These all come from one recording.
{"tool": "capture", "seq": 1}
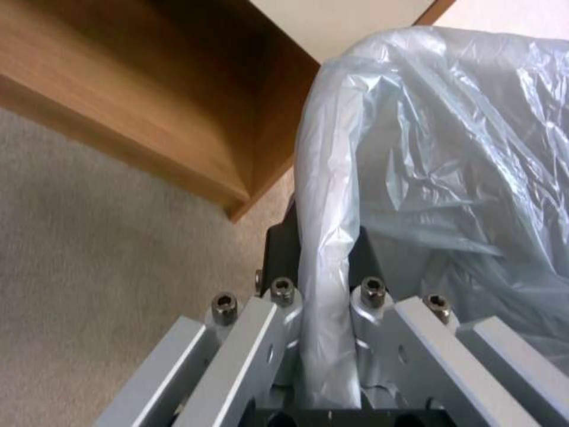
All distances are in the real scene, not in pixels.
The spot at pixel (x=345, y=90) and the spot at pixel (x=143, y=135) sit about 0.323 m from each other.
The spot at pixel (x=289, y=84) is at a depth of 0.445 m.
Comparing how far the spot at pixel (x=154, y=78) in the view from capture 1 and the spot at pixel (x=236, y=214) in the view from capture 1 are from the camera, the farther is the spot at pixel (x=236, y=214) in the view from capture 1.
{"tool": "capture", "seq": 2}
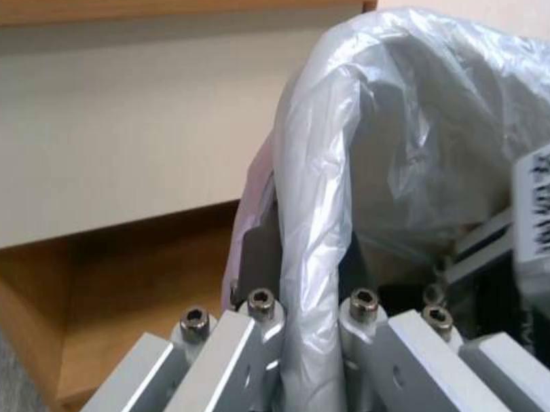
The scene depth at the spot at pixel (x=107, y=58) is 0.240 m.
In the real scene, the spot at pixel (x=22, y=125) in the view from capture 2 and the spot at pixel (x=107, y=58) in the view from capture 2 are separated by 0.076 m, point to point.
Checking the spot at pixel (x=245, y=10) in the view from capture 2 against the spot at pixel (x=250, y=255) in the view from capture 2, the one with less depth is the spot at pixel (x=250, y=255) in the view from capture 2.
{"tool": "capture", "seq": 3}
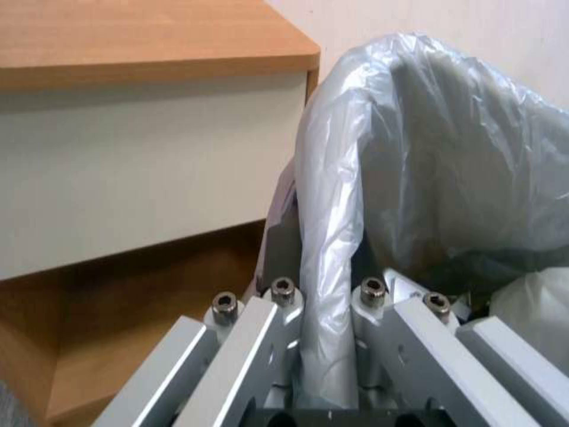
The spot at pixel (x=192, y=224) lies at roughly 0.347 m from the camera.
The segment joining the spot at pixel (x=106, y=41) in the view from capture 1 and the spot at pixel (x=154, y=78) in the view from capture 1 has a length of 0.064 m.
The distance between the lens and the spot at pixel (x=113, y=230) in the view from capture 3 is 0.311 m.
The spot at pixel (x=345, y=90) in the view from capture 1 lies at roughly 0.128 m from the camera.
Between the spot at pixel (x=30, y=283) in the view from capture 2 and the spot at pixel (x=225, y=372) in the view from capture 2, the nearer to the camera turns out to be the spot at pixel (x=225, y=372) in the view from capture 2.
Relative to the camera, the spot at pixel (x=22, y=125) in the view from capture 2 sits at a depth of 0.242 m.
